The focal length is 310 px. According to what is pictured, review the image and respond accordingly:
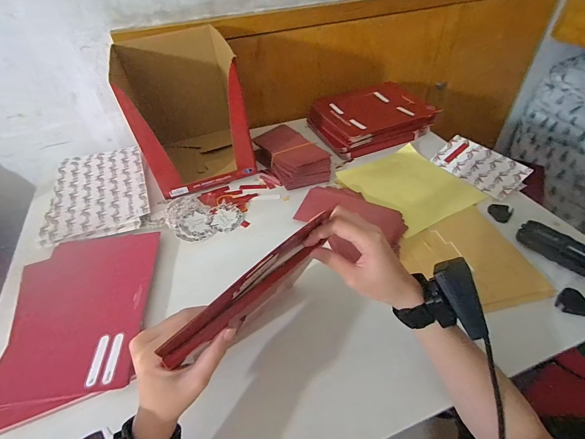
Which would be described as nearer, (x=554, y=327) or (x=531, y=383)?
(x=554, y=327)

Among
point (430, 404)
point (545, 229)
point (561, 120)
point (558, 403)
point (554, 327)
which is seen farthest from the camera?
point (561, 120)

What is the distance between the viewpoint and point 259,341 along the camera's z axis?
44.5 centimetres

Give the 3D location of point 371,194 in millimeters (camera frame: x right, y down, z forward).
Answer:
(162, -52, 638)

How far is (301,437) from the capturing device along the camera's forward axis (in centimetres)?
36.7

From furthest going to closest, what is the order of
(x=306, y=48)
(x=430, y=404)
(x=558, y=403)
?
(x=306, y=48) → (x=558, y=403) → (x=430, y=404)

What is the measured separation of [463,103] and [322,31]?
2.367 feet

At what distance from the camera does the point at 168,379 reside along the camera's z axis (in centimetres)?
25.9

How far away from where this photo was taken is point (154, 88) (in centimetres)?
69.8

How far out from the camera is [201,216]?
60.0 cm

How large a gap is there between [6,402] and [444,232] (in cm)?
67.3

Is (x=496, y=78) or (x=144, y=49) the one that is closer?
(x=144, y=49)

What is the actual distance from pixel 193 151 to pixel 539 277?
2.406 ft

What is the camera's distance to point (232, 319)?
11.13 inches

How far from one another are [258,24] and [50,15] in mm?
418

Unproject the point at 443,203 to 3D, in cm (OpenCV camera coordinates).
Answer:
(28.9, -3.0, 59.8)

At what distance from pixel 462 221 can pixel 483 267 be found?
99 mm

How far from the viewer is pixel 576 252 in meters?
0.486

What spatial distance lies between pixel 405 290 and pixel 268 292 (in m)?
0.136

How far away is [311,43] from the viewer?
814mm

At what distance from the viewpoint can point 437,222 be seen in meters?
0.562

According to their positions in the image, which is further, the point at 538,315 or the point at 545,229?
the point at 545,229

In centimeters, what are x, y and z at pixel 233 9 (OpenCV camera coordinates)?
(-13.5, -47.8, 71.3)
